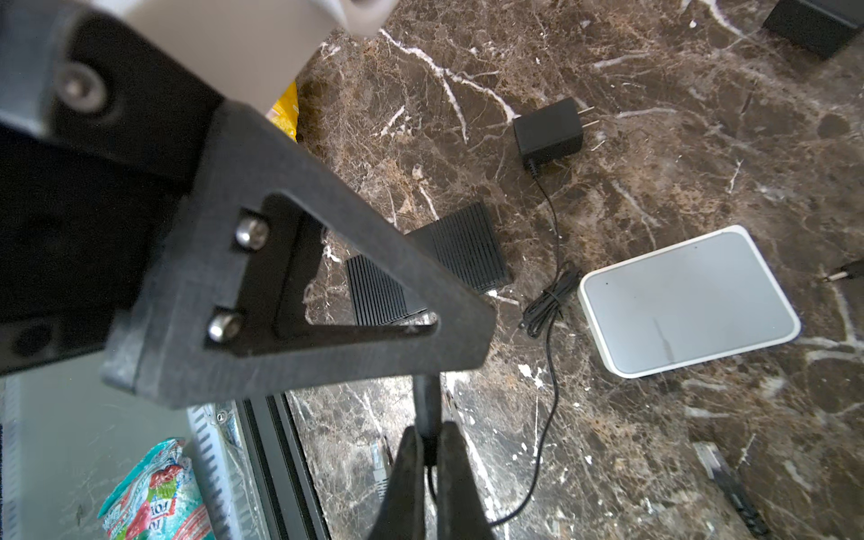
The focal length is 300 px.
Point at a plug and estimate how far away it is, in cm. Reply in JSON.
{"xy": [426, 402], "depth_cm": 8.6}
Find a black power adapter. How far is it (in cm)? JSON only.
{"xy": [549, 131], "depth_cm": 24.5}
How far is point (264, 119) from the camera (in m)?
0.066
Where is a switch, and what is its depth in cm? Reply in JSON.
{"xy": [687, 299], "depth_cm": 19.4}
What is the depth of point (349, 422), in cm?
28.0
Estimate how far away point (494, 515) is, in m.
0.225
